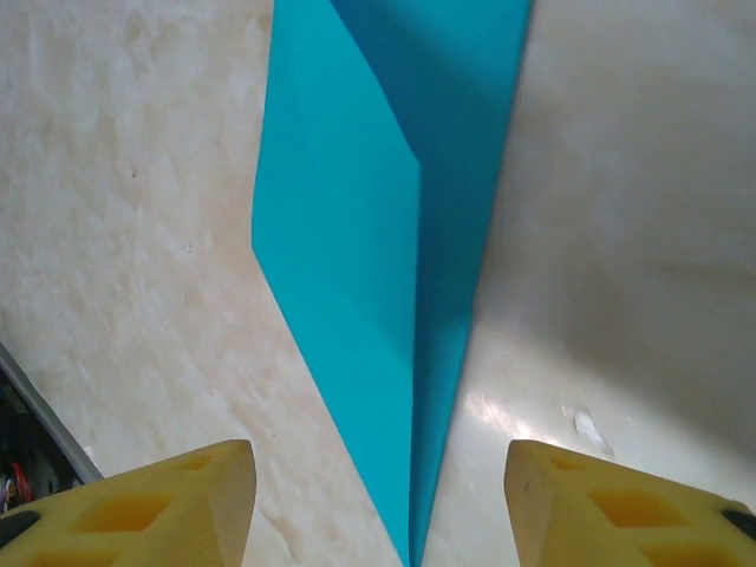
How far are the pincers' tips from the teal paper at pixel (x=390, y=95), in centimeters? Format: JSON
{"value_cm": 10.5}
